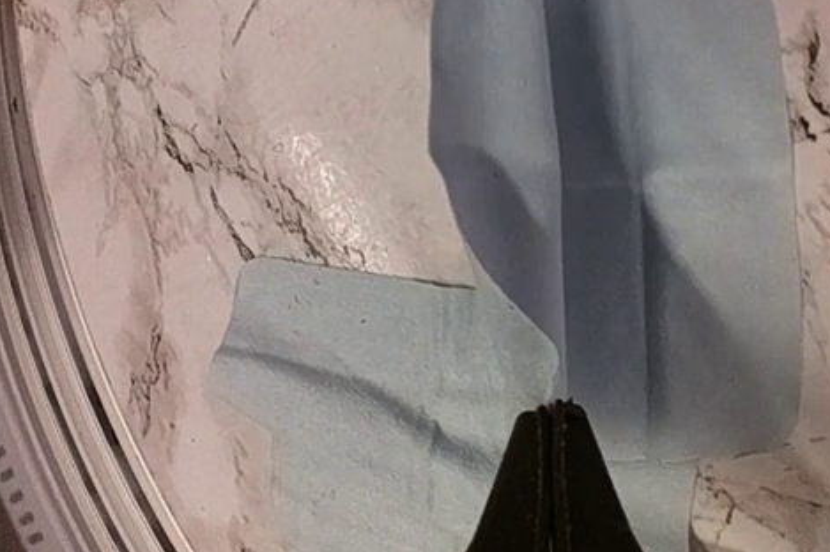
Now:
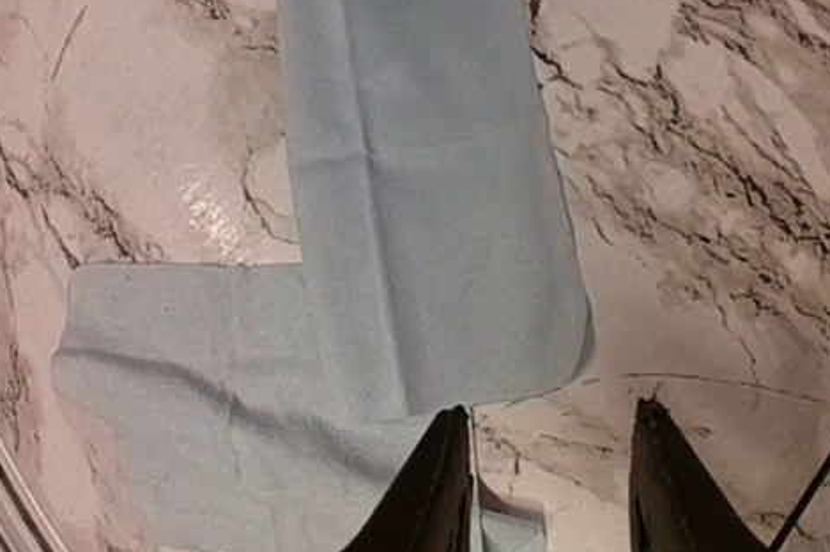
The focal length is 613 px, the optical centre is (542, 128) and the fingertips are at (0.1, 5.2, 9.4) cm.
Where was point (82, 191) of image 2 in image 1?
[264, 177]
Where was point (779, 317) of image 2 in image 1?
out of view
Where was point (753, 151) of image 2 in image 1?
out of view
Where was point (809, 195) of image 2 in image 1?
out of view
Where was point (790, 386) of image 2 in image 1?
out of view
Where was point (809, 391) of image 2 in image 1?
out of view
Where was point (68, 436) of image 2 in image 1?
[213, 433]
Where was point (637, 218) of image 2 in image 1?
out of view
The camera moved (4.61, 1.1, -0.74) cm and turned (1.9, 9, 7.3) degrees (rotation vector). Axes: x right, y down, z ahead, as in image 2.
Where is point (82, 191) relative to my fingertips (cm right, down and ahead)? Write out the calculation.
In image 1: (264, 177)
Lens distortion: too large to triangulate
Estimated depth ≈ 16.0 cm
Right of the camera ≈ -15.0 cm
Down from the camera ≈ 2.1 cm
From the fingertips = (right, down, depth) − fingertips = (-15.0, 2.1, 16.0) − (0.1, 5.2, 9.4) = (-15.1, -3.1, 6.6) cm
Between the fingers? no
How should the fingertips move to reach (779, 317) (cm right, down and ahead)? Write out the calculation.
In image 1: out of view, so can't triangulate
Estimated depth ≈ 14.5 cm
Right of the camera ≈ 6.1 cm
Down from the camera ≈ 4.9 cm
From the fingertips = (right, down, depth) − fingertips = (6.1, 4.9, 14.5) − (0.1, 5.2, 9.4) = (6.0, -0.3, 5.1) cm
Between the fingers? no
